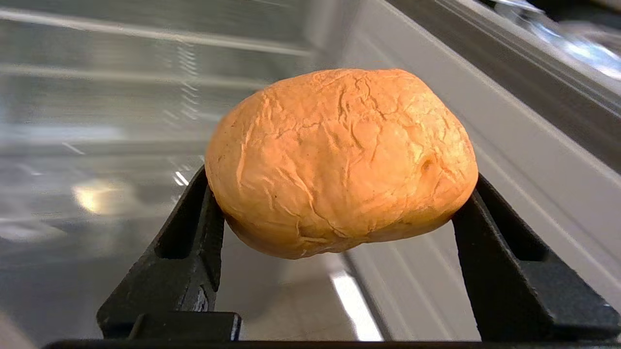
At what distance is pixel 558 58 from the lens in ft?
0.719

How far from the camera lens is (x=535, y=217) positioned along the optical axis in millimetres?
238

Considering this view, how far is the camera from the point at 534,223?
0.239m

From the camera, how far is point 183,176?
54.4 centimetres

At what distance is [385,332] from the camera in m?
0.407

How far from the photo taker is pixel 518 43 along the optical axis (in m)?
0.241

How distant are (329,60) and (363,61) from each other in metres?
0.097

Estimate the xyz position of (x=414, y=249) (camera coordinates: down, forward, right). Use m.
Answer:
(0.085, 0.350, 0.114)

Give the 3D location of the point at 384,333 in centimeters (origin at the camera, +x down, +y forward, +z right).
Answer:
(20.9, 40.8, 9.4)

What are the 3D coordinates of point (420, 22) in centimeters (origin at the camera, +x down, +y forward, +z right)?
(-15.5, 32.1, 11.1)

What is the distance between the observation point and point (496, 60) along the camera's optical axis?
256 millimetres

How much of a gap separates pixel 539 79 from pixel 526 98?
0.050ft

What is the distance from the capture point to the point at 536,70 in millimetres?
230

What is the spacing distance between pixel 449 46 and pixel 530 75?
0.270ft

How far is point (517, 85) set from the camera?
24.2cm
